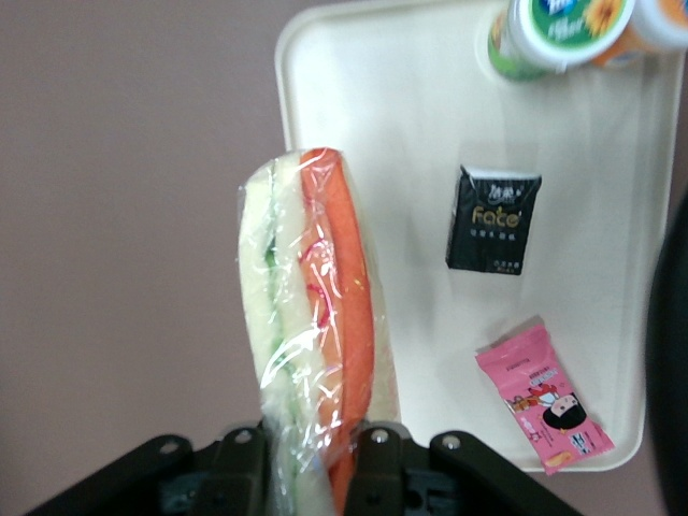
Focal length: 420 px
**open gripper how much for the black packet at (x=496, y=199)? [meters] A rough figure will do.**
~0.05 m

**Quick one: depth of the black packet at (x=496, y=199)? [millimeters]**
~282 mm

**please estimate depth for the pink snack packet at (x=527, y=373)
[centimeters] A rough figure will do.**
~31 cm

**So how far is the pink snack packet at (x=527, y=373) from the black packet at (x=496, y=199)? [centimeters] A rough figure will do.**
~13 cm

